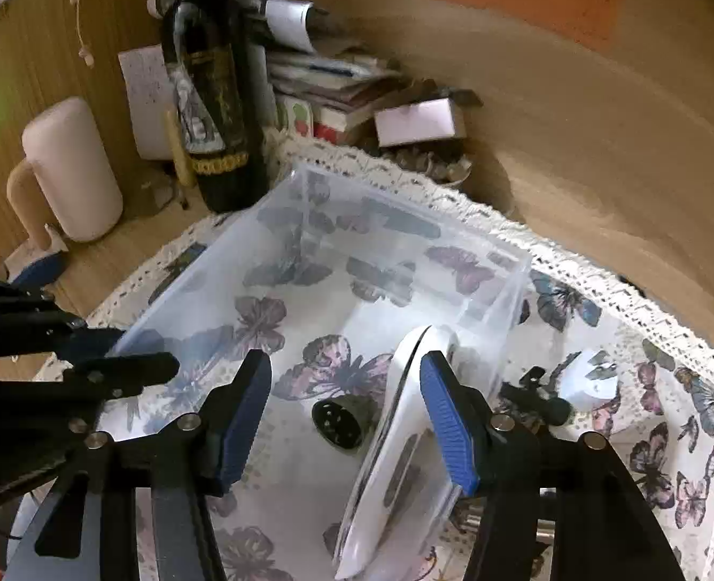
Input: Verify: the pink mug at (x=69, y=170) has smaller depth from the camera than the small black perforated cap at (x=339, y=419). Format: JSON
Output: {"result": false}
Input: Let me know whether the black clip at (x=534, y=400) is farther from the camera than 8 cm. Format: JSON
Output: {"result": true}
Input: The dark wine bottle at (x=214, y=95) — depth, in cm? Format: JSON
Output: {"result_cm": 21.2}
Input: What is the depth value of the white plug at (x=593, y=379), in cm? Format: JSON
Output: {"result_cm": 17.9}
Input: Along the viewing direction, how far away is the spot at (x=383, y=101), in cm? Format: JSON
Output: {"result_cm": 26.6}
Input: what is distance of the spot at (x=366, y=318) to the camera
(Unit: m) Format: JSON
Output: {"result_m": 0.232}
